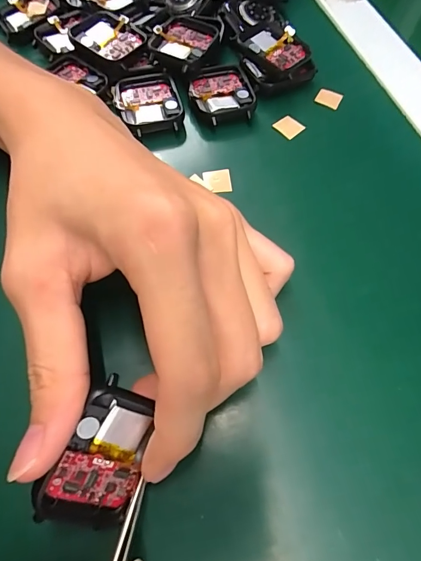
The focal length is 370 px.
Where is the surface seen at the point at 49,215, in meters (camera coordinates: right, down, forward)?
(-0.055, -0.022, 0.129)

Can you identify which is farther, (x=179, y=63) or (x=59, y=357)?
(x=179, y=63)

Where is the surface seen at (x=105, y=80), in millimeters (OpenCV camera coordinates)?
(-64, -123, 226)

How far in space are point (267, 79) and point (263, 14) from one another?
0.063 metres

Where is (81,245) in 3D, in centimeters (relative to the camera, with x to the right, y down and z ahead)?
(-4.4, -1.2, 12.8)

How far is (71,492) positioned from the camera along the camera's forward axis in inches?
5.04

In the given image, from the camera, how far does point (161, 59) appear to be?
22.8cm

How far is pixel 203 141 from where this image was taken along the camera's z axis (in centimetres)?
22.4

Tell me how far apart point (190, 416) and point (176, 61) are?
20.8 cm

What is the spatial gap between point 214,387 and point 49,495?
0.218ft

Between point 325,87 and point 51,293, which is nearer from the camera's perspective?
point 51,293

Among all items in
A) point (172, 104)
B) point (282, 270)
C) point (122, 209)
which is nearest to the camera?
point (122, 209)

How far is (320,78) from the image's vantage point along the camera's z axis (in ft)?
0.779

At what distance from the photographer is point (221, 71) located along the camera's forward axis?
0.768ft

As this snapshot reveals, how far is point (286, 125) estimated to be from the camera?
22.6 cm

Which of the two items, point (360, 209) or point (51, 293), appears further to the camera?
point (360, 209)

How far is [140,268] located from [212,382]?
0.132ft

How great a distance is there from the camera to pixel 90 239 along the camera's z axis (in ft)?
0.411

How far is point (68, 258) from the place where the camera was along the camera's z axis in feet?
0.425

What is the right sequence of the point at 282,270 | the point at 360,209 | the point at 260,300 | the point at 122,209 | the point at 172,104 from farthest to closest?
the point at 172,104
the point at 360,209
the point at 282,270
the point at 260,300
the point at 122,209

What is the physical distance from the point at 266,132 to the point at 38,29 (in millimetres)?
173

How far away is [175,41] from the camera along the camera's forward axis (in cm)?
23.6

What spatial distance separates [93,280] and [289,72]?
177 mm
